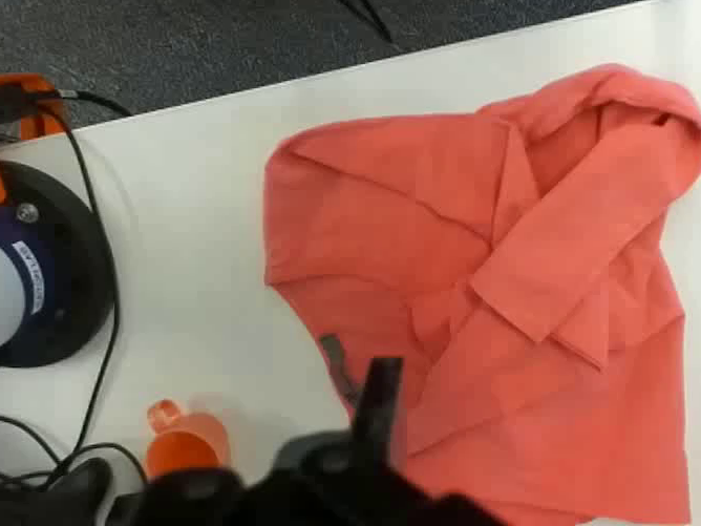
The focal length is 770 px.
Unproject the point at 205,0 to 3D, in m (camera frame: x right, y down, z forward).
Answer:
(-0.232, -0.429, 1.320)

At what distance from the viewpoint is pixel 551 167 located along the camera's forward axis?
53.4 cm

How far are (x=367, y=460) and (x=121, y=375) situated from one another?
1.837 feet

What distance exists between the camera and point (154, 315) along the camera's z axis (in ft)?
2.047

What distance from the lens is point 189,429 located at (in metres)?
0.601

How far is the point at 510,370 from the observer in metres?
0.542

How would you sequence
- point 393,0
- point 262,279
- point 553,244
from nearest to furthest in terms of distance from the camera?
point 553,244, point 262,279, point 393,0

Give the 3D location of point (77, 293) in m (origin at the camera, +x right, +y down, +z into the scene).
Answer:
(-0.200, 0.023, 0.608)

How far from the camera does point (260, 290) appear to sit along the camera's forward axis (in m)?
0.603

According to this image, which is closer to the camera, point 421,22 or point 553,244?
point 553,244

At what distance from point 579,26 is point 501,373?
24.7cm

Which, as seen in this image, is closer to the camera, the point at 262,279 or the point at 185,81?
the point at 262,279

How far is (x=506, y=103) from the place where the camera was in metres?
0.523

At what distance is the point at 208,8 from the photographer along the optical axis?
1.323m

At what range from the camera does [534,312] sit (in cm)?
51.3

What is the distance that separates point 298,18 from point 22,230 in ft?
2.717

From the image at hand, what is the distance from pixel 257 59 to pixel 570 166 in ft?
2.956

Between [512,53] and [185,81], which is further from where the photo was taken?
[185,81]

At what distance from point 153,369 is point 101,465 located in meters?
0.093

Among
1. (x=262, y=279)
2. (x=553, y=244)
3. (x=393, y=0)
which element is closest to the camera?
(x=553, y=244)

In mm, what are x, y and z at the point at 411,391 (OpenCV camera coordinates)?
(48, 99, 593)

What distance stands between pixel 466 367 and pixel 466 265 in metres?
0.076

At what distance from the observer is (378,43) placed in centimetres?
129.6
